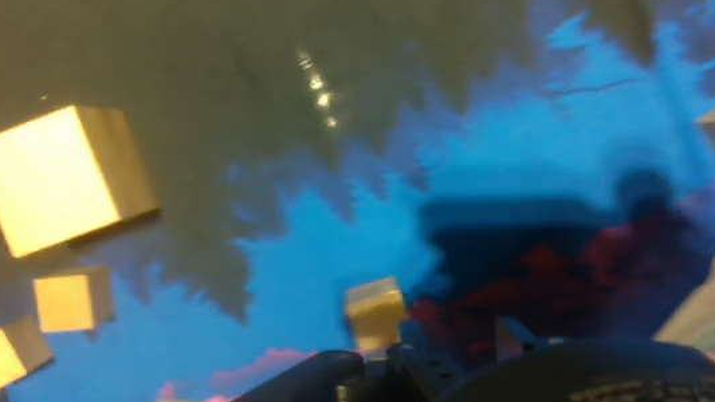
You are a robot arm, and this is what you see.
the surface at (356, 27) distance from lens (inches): 13.8
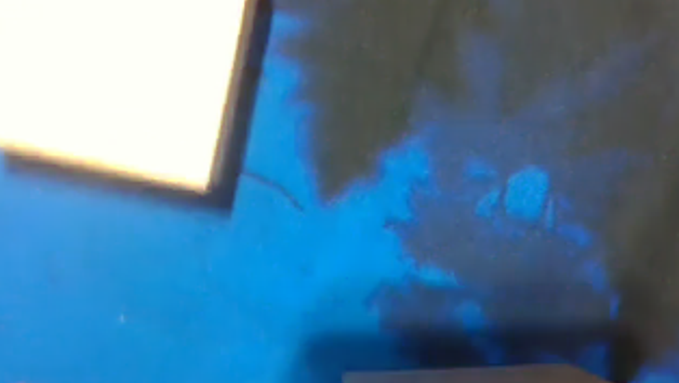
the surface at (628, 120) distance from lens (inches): 10.8
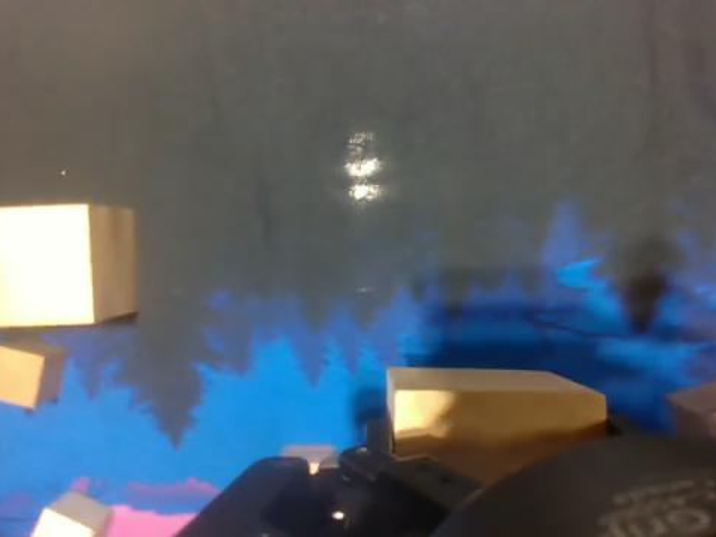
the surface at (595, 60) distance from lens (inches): 15.1
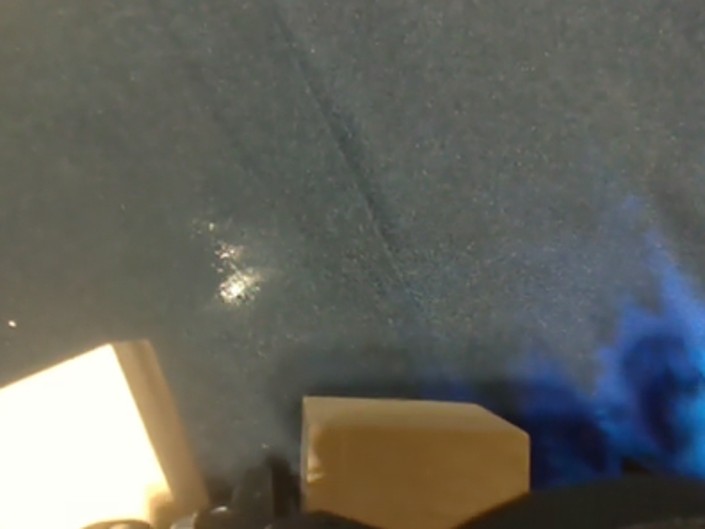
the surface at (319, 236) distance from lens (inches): 10.9
